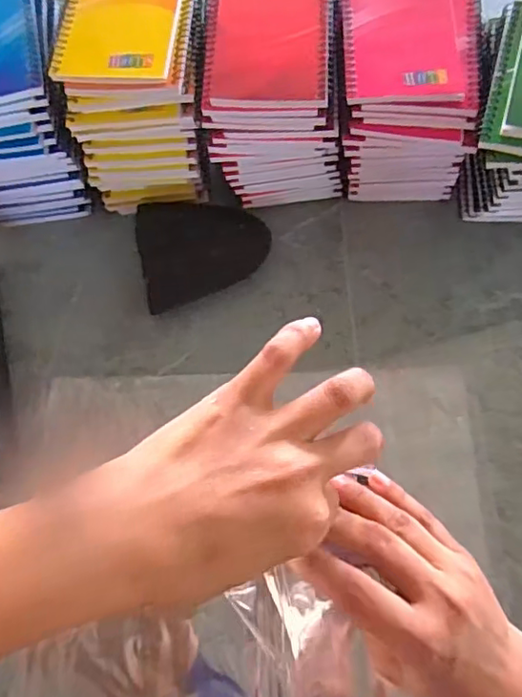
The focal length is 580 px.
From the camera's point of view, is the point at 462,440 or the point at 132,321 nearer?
the point at 462,440

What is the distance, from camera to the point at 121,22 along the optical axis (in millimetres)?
407

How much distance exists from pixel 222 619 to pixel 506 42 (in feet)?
1.51

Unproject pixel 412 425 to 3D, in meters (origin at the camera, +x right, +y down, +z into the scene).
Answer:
(0.116, 0.058, 0.440)

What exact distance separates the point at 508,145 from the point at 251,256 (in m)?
0.22

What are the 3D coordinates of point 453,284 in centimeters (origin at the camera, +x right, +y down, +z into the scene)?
(16.0, -5.4, 47.0)

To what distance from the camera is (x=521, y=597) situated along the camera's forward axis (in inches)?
15.66

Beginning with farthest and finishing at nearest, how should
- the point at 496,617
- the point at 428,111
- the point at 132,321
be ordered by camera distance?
the point at 132,321
the point at 428,111
the point at 496,617

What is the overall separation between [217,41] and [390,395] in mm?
293

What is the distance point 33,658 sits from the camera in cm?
42.0

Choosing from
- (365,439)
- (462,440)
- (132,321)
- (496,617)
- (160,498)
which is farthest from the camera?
(132,321)

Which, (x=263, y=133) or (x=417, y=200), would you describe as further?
(x=417, y=200)

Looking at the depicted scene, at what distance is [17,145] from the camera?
453 millimetres

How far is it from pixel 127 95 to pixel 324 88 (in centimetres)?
13.9

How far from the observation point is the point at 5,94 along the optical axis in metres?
0.41

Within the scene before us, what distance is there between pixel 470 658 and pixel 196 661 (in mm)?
216

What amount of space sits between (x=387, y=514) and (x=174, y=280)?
0.27 meters

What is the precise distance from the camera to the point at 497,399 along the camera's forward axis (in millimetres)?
440

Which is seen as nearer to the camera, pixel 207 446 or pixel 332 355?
pixel 207 446

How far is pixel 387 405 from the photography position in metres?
0.44

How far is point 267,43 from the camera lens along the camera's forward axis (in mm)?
403

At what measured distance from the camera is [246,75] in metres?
0.39

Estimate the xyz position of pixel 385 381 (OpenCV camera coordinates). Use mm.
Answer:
(97, 25, 449)
